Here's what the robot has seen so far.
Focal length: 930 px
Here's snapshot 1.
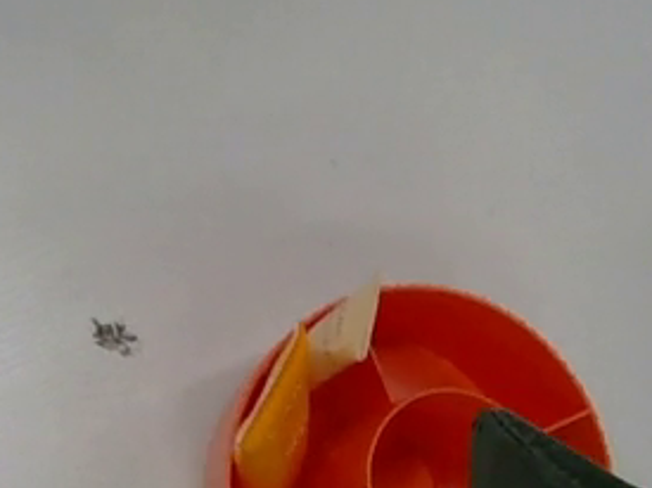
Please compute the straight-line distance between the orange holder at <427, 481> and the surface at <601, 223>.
approximately 0.179 meters
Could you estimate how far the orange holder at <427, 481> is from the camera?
approximately 0.397 meters
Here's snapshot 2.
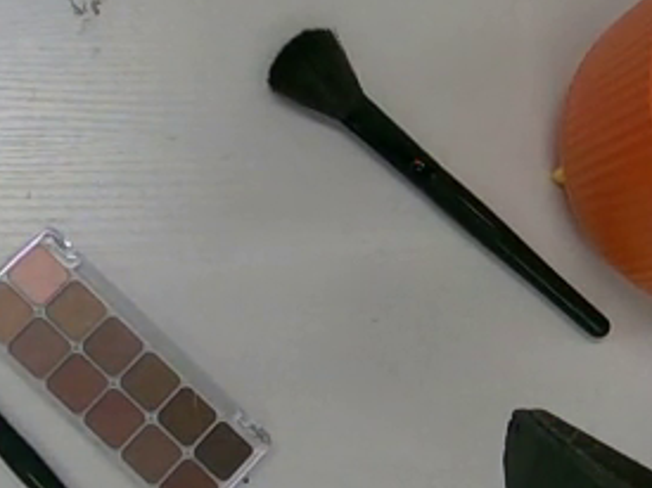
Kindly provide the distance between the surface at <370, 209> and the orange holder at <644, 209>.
approximately 0.112 meters
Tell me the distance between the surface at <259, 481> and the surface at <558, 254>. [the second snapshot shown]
approximately 0.168 meters
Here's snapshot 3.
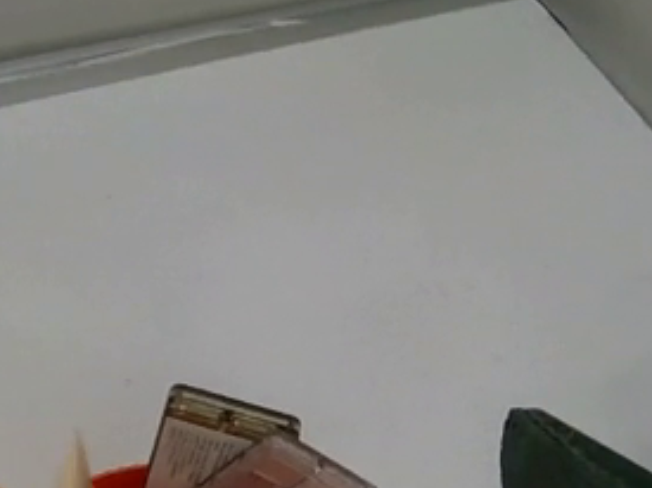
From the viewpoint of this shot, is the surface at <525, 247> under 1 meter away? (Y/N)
Y
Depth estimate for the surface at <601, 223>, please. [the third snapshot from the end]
approximately 0.496 meters
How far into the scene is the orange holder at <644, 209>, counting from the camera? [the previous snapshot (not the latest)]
approximately 0.360 meters
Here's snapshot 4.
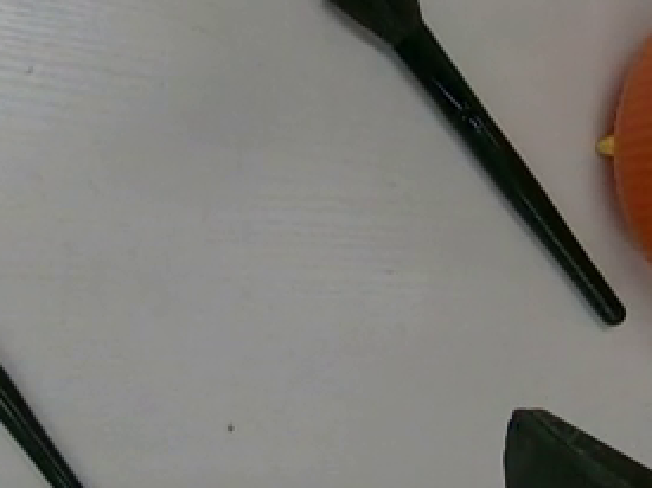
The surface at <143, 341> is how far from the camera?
approximately 0.336 meters
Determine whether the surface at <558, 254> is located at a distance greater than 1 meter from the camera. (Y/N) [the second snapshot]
N
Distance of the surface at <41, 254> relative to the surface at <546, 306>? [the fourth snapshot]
approximately 0.206 meters
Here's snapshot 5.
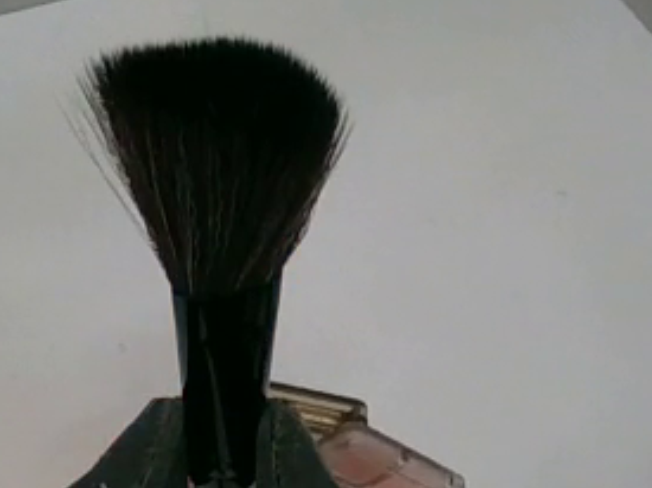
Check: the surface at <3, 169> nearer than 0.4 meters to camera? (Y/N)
N
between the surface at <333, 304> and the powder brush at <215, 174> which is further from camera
the surface at <333, 304>
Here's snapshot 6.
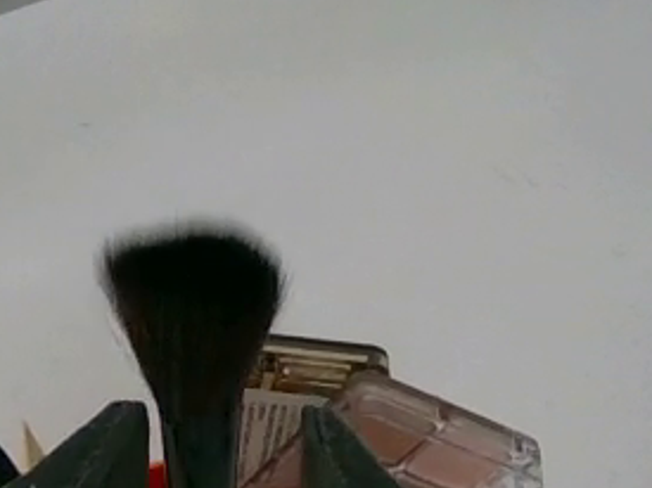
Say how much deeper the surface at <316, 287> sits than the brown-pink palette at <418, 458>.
approximately 0.195 meters
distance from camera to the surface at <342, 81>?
approximately 0.494 meters
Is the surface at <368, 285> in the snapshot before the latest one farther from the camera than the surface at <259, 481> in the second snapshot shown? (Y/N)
Y
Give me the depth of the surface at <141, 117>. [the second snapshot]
approximately 0.393 meters
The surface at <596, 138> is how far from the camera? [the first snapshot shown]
approximately 0.512 meters
